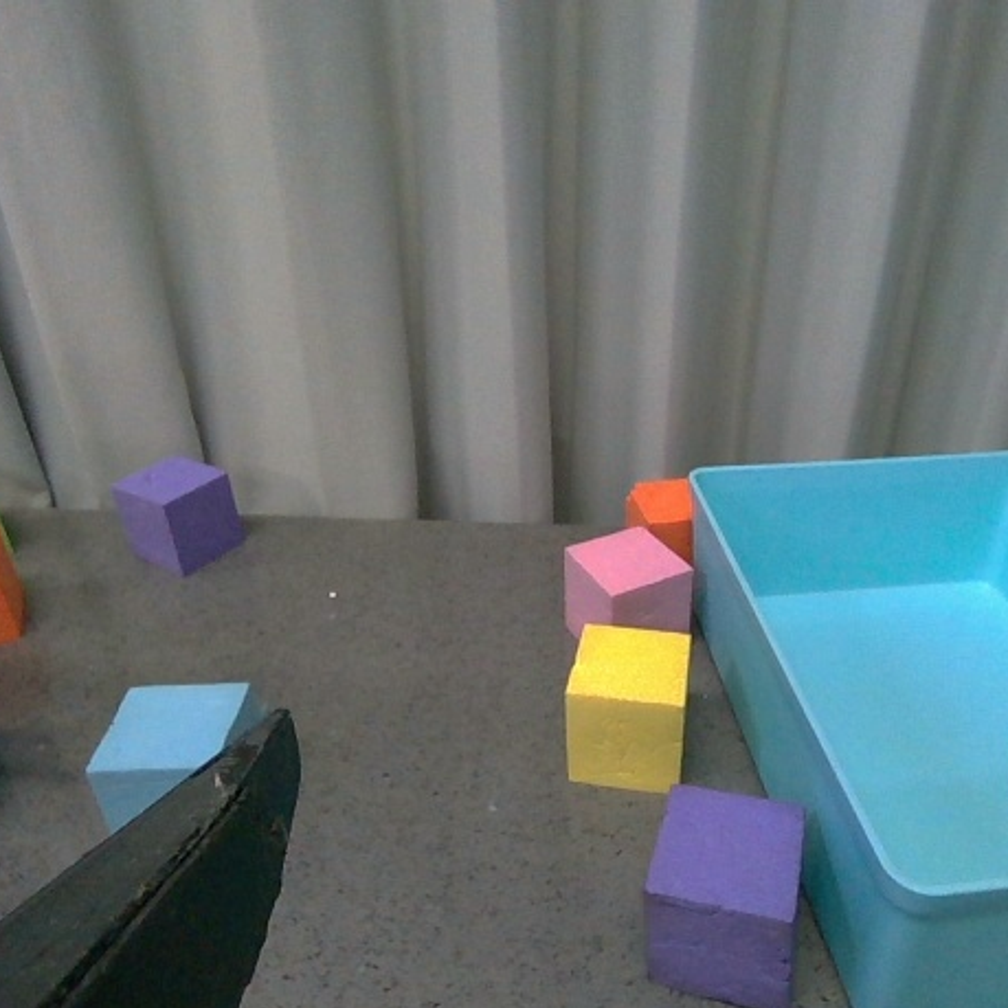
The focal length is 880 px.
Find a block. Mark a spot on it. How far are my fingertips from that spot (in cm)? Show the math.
Where the fingertips would meet: at (636, 734), depth ≈ 10.0 cm
Block: at (725, 866), depth ≈ 34.5 cm
Ahead = object depth - fingertip depth = 34.5 - 10.0 = 24.5 cm
Right of the fingertips ≈ 5.5 cm
Down from the fingertips ≈ 10.8 cm
Total distance = √(ahead² + right² + down²) = √(24.5² + 5.5² + 10.8²) = 27.3 cm
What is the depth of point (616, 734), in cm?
43.9
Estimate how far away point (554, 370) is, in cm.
68.6
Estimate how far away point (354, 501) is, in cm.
72.2
